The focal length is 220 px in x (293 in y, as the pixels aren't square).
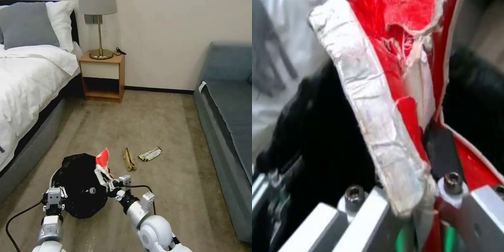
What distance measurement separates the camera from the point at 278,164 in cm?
23.7

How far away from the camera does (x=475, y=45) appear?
101.6 cm

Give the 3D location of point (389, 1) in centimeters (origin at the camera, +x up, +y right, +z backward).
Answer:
(5.2, 0.7, -12.3)

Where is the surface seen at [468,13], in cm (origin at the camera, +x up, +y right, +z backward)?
(38.6, 41.3, -98.8)

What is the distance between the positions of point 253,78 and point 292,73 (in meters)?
0.080

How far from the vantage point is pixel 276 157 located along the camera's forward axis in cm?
23.7

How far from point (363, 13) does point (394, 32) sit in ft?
0.057

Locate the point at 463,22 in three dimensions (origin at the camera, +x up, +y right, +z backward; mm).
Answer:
(345, 380, -959)

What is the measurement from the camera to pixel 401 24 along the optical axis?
11.8cm

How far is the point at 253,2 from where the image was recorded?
1.644 ft

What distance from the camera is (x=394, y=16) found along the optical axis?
0.393ft

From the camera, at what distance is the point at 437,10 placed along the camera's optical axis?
11.6 centimetres

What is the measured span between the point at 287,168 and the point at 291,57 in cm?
35.0

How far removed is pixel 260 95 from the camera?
0.509 meters

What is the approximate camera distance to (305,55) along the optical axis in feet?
1.785
